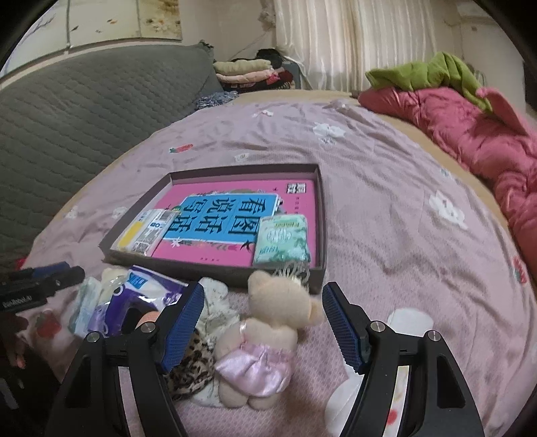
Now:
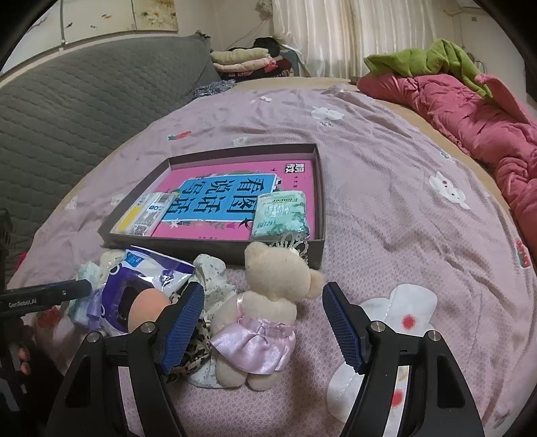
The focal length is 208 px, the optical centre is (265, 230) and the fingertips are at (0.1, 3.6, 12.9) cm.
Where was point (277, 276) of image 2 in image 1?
[280, 306]
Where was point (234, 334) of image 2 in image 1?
[237, 360]
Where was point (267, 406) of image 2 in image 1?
[267, 424]
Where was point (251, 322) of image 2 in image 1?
[254, 348]
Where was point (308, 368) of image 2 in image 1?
[307, 389]
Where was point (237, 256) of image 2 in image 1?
[239, 279]
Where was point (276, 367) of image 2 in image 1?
[276, 389]
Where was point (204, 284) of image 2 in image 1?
[207, 308]
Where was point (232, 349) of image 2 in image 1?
[235, 373]
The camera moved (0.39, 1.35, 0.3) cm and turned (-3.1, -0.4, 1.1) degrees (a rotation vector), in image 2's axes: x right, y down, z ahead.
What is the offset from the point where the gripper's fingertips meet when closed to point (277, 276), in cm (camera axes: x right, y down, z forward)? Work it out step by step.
In image 1: (280, 306)
Lens distortion: too large to triangulate
Depth ~ 13.3 cm
Right of the camera = (x - centre x) * depth / focal length = (277 - 265) * 13.3 / 208 = 0.8 cm
Down from the camera = (y - centre y) * depth / focal length = (276 - 230) * 13.3 / 208 = 2.9 cm
From the fingertips = (right, down, depth) - fingertips = (0.8, 2.9, 13.3) - (0.1, 3.6, 12.9) = (0.7, -0.7, 0.4) cm
Is that point where the fingertips would close? maybe
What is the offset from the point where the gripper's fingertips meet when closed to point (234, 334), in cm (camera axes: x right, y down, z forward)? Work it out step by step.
In image 1: (237, 360)
Lens distortion: too large to triangulate
Depth ~ 11.6 cm
Right of the camera ~ -1.9 cm
Down from the camera ~ 6.5 cm
From the fingertips = (right, down, depth) - fingertips = (-1.9, 6.5, 11.6) - (0.1, 3.6, 12.9) = (-2.0, 2.9, -1.3) cm
Is that point where the fingertips would close? no
